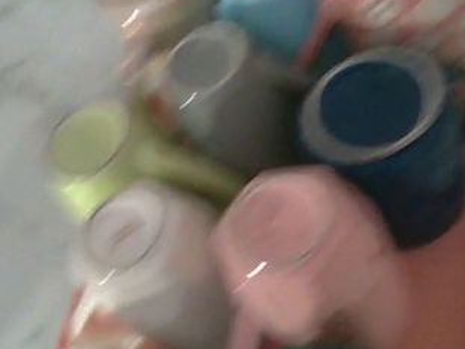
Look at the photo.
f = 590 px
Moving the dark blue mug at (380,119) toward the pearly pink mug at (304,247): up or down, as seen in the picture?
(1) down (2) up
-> (1)
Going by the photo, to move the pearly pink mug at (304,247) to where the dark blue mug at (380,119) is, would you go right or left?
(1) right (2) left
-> (1)
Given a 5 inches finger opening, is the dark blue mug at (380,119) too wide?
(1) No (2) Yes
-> (1)
